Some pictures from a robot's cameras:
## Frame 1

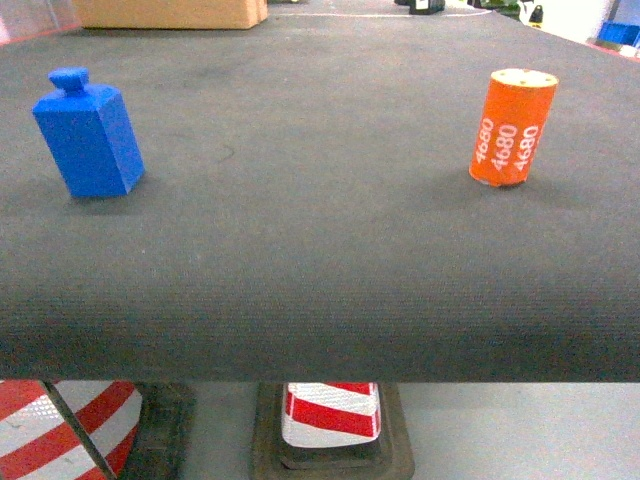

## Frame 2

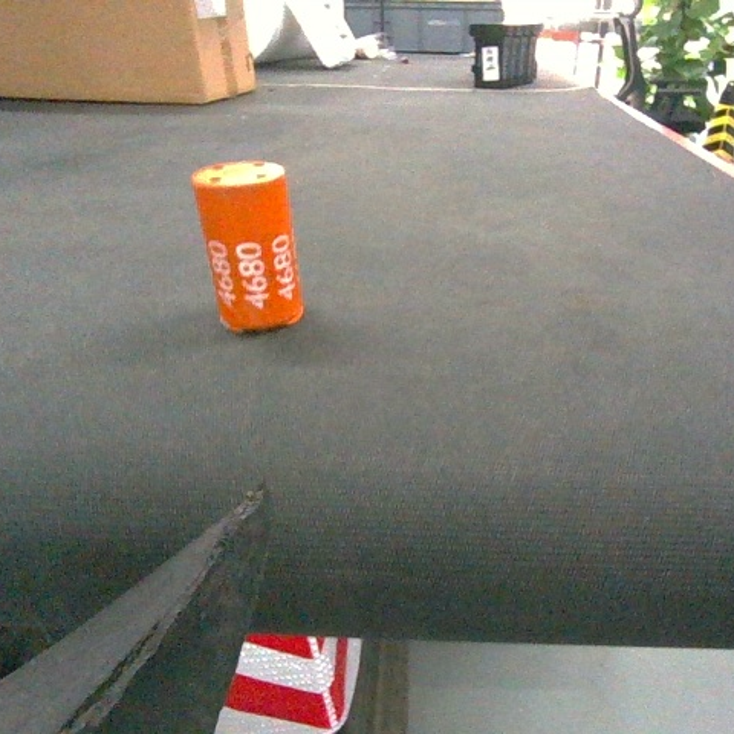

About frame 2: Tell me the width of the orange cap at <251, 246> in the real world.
About 4.3 cm.

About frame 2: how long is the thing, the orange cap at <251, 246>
About 8.4 cm.

